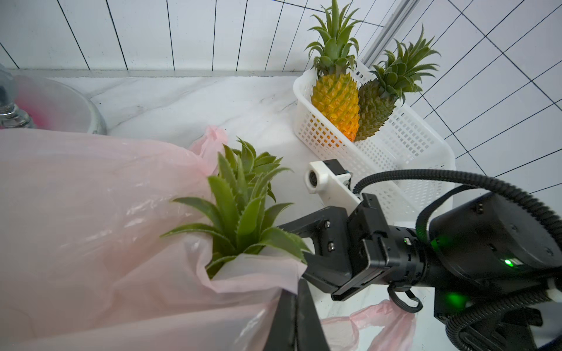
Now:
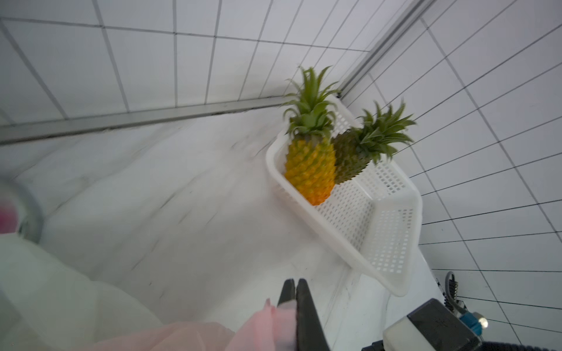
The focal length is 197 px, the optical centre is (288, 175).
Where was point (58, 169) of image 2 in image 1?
[120, 97]
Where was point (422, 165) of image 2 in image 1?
[449, 127]
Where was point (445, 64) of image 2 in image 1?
[463, 19]
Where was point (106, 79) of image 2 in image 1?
[160, 33]
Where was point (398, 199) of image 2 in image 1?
[427, 155]
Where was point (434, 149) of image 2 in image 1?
[460, 106]
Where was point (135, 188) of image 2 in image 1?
[179, 119]
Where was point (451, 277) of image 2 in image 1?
hidden
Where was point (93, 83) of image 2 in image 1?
[149, 36]
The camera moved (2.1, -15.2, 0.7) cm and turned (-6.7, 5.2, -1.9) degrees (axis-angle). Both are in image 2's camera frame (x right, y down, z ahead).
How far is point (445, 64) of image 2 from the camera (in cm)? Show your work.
In image 1: (463, 19)
Lens distortion: small, but non-square pixels can throw off triangulation
Estimated depth ≈ 46.4 cm
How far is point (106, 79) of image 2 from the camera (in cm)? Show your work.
In image 1: (160, 33)
Lens distortion: small, but non-square pixels can throw off triangulation
Estimated depth ≈ 29.7 cm
